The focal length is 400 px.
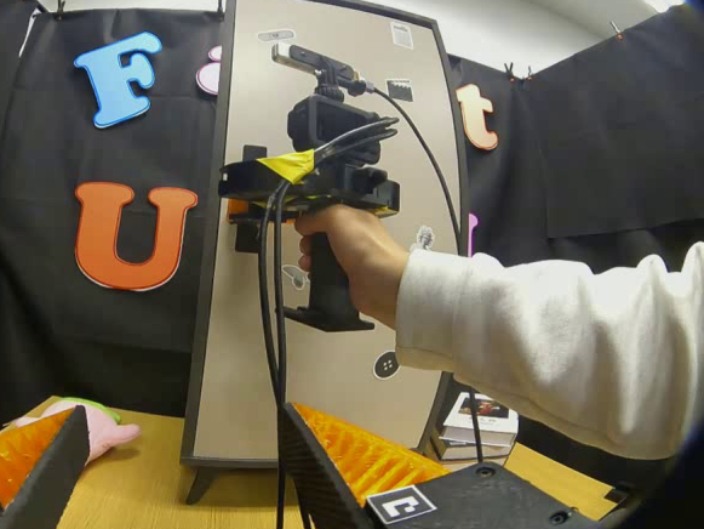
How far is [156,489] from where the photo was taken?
1.572 feet

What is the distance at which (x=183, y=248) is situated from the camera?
843 millimetres

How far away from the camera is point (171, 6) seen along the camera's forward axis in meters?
0.959

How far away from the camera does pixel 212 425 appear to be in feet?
1.478

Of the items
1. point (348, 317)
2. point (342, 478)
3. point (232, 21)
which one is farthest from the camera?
point (232, 21)

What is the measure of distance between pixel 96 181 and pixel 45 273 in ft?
0.978

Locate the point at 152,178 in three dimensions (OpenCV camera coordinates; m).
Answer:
(-0.478, -0.241, 0.832)

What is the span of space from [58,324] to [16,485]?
0.904 meters

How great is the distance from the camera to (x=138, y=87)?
83.1cm

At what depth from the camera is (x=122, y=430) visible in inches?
21.26

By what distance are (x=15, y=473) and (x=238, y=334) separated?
0.397 metres

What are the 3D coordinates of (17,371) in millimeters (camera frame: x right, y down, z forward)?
(-810, 348, 683)

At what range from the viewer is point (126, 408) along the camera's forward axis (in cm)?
79.7

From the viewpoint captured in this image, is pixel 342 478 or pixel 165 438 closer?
pixel 342 478

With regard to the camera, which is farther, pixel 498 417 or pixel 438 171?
pixel 498 417

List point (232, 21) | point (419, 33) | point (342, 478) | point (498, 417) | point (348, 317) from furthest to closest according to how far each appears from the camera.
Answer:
1. point (498, 417)
2. point (419, 33)
3. point (232, 21)
4. point (348, 317)
5. point (342, 478)

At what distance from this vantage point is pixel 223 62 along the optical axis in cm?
45.3

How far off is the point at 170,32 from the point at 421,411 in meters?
1.244

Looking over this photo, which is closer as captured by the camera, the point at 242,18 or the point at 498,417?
the point at 242,18

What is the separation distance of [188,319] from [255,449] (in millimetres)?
477

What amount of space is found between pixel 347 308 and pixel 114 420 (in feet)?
1.794

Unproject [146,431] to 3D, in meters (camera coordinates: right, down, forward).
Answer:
(-0.399, 0.421, 0.677)

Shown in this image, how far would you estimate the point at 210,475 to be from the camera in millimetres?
535
